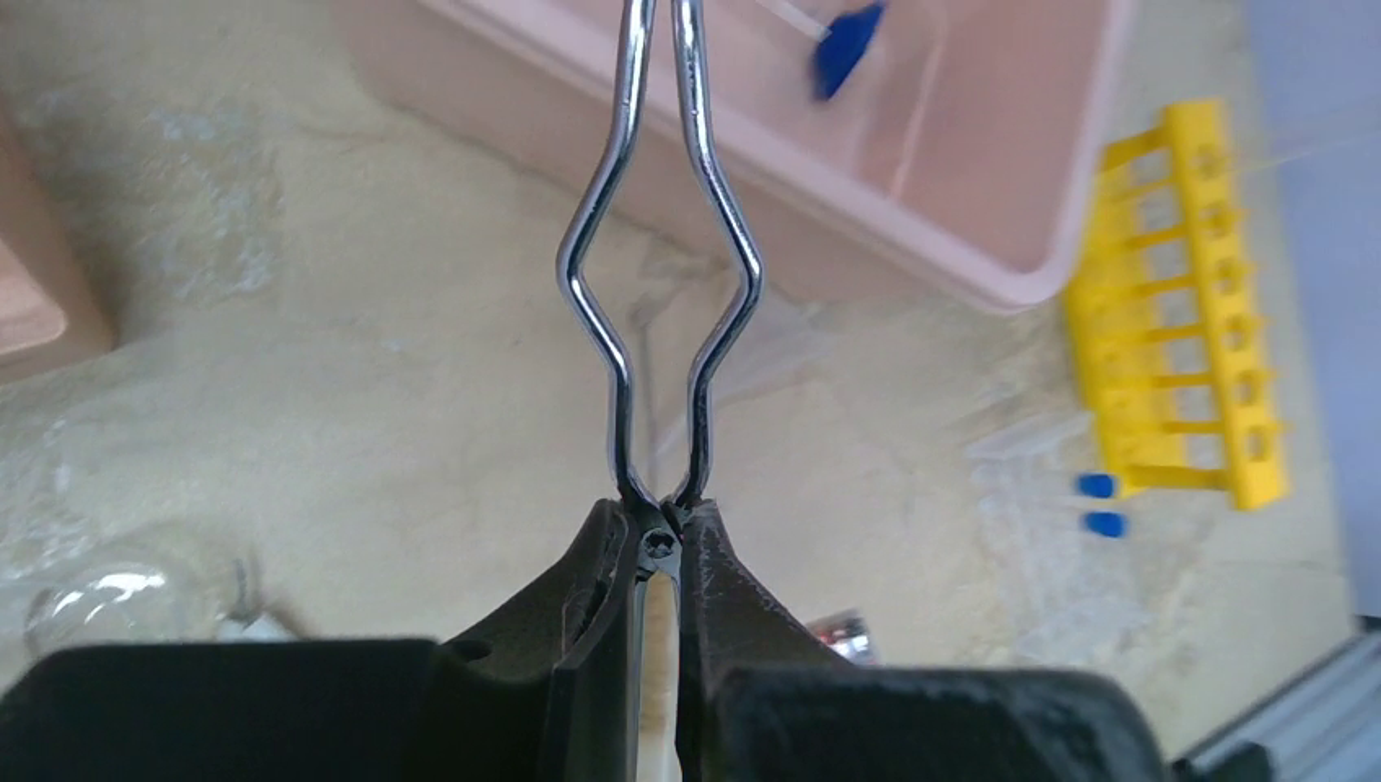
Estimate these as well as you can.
Q1. Next: overall length of the yellow rack. In m, please.
A1. It's 0.213 m long.

Q2. camera to the yellow rack distance pls
In m, please.
A2. I'd say 0.463 m.

Q3. what depth is the pink organizer at (912, 183) at
In m, please.
A3. Depth: 0.346 m.

